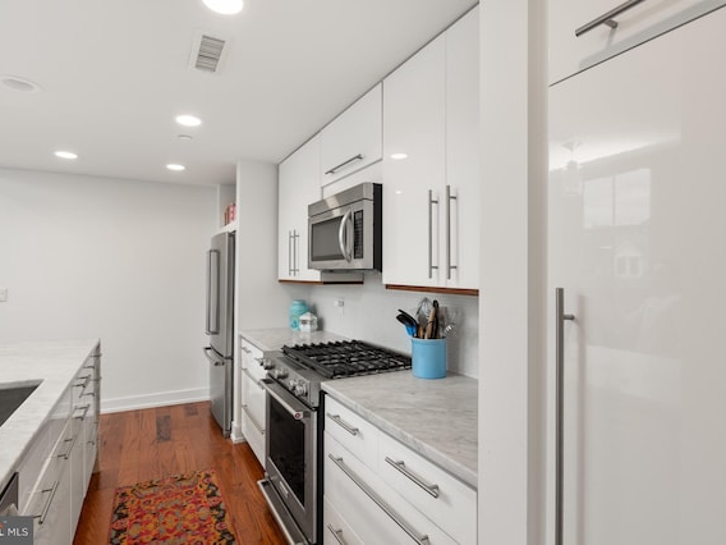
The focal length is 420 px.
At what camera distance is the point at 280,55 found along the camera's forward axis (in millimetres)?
1817

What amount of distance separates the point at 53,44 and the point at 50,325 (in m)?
3.23

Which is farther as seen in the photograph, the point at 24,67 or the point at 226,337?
the point at 226,337

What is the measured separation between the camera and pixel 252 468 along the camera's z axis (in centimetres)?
298

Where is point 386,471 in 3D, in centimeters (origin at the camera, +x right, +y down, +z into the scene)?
(8, 66, 139)

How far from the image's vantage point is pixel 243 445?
339 cm

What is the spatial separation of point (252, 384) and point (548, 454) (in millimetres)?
2509

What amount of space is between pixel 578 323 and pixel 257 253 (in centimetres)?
304

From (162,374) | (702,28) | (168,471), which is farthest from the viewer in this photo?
(162,374)

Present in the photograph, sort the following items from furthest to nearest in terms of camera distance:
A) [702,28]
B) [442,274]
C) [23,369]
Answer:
[23,369]
[442,274]
[702,28]

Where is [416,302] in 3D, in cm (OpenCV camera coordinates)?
(30, 17, 239)

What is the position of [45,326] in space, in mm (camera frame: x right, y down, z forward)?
(-3059, 522, 3965)

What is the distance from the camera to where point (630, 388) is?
721mm

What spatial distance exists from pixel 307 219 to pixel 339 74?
1143 millimetres

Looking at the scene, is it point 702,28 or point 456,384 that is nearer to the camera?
point 702,28

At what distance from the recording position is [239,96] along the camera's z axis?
2.24 metres

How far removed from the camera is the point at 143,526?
2.29 metres

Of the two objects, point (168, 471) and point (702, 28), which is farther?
point (168, 471)

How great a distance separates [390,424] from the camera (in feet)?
4.41

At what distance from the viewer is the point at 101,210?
4.17 meters

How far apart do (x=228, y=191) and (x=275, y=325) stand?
1799 millimetres

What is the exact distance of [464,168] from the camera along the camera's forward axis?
1543 millimetres

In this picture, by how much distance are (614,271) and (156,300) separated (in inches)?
177
